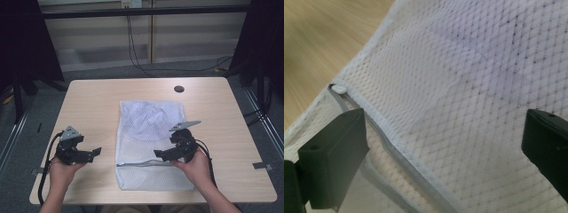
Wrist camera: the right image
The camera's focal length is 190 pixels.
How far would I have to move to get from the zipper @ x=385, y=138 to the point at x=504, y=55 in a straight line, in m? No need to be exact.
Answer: 0.13m
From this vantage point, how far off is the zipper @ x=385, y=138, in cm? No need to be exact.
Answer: 18cm
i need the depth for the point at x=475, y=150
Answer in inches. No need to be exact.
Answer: 6in
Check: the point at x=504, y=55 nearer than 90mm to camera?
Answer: No
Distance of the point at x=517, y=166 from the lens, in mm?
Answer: 138mm
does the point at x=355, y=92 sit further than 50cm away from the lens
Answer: No
